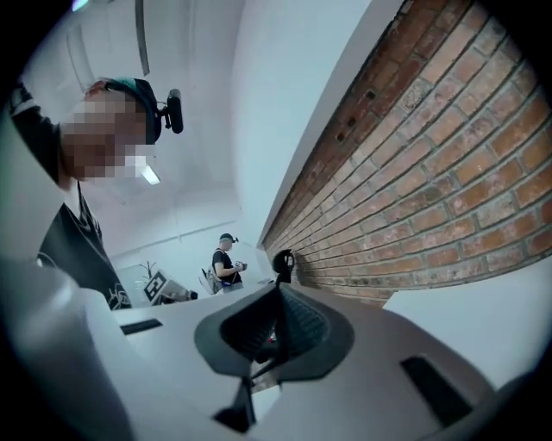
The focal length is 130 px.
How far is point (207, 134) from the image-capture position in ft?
5.73

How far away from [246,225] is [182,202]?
159.5 cm

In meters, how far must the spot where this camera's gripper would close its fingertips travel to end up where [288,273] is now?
0.97

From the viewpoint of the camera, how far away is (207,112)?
142.4cm

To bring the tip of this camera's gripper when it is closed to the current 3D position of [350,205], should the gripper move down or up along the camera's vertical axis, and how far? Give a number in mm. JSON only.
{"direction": "up", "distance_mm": 118}

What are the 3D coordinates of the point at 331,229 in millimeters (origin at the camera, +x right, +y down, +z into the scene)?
(284, 47, 658)

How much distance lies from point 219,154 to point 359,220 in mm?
2592

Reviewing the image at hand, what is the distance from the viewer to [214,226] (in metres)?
2.60

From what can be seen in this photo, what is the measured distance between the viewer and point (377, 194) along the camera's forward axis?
38.5 centimetres

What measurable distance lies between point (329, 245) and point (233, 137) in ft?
6.65

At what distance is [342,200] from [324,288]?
66.8 cm

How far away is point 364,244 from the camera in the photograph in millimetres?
484

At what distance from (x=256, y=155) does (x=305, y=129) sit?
669 mm

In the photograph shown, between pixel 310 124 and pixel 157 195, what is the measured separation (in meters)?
3.49

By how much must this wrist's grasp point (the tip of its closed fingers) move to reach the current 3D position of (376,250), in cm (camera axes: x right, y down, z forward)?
(39.4, 6.4, 32.7)

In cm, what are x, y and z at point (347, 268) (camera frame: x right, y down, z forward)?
(36.0, 24.9, 61.0)

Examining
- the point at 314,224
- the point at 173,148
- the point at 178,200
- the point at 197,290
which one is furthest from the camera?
the point at 178,200

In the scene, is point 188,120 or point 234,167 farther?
point 234,167

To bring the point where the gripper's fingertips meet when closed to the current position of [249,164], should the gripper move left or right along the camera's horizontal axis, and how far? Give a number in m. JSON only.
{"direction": "left", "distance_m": 0.288}

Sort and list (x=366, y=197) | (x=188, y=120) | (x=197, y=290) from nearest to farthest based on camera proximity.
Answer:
1. (x=366, y=197)
2. (x=188, y=120)
3. (x=197, y=290)

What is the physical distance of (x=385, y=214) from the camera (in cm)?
37.2

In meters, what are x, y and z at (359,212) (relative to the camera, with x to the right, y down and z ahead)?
(0.328, -0.034, 0.476)

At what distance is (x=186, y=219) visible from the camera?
2.48 metres

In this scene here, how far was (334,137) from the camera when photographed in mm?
472

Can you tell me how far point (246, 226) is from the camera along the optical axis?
275.5 centimetres

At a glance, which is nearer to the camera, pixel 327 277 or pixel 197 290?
pixel 327 277

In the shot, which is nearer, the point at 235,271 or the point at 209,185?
the point at 235,271
